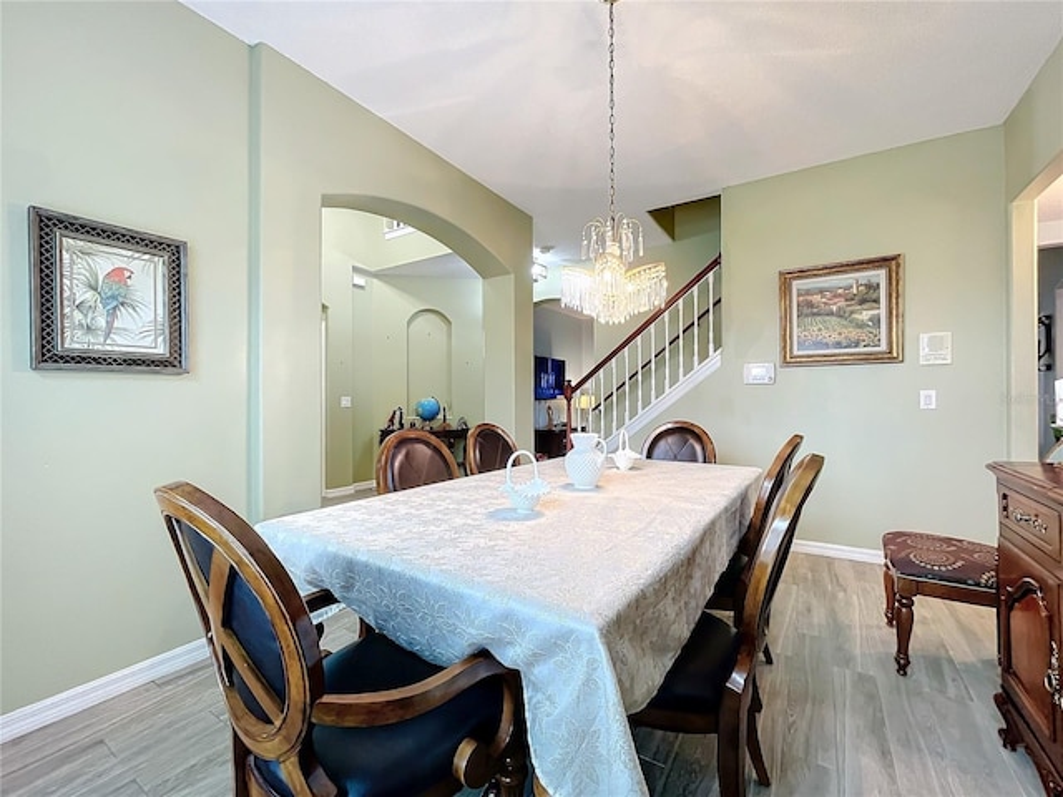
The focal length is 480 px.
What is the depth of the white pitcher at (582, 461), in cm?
192.2
